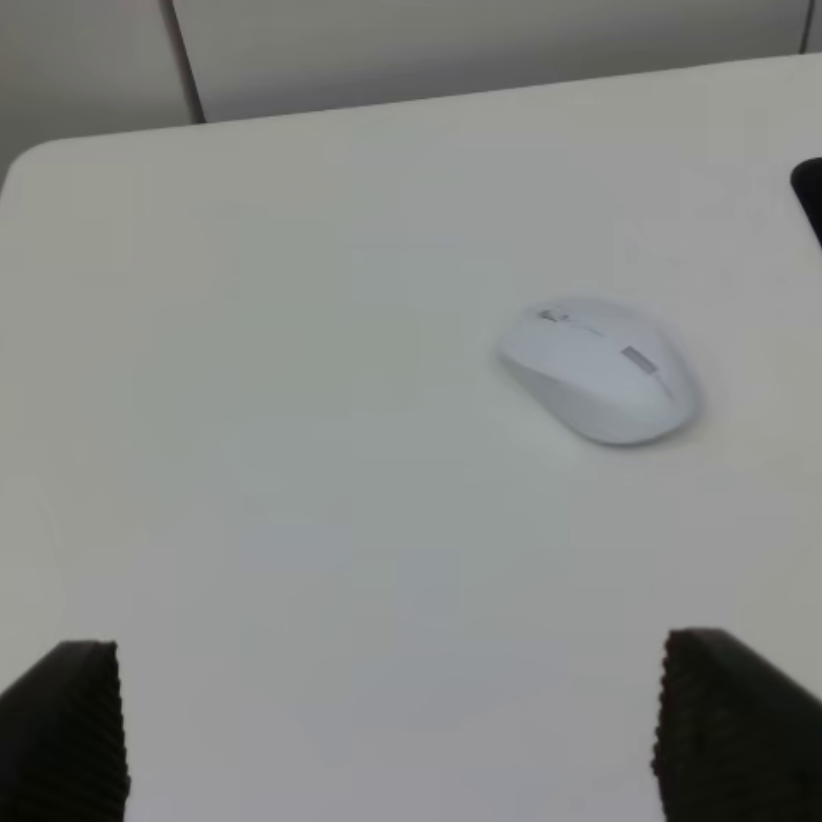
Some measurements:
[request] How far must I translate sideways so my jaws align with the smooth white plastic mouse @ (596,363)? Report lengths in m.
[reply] right by 0.102
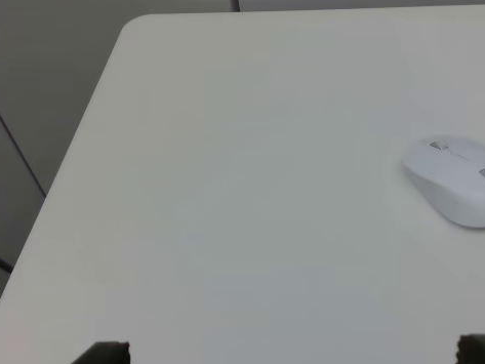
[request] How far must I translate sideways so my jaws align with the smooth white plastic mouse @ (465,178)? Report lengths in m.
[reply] right by 0.135
